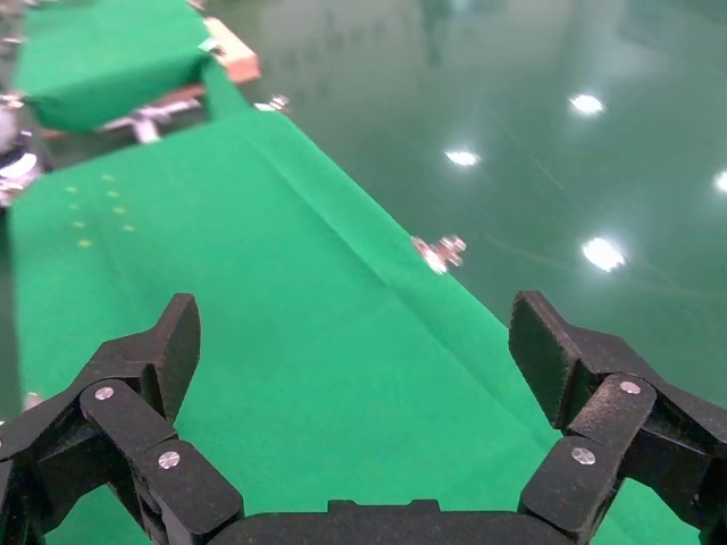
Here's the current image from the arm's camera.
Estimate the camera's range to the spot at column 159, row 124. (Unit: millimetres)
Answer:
1489
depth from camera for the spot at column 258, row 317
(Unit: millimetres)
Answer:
653
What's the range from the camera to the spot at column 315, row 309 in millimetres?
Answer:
657
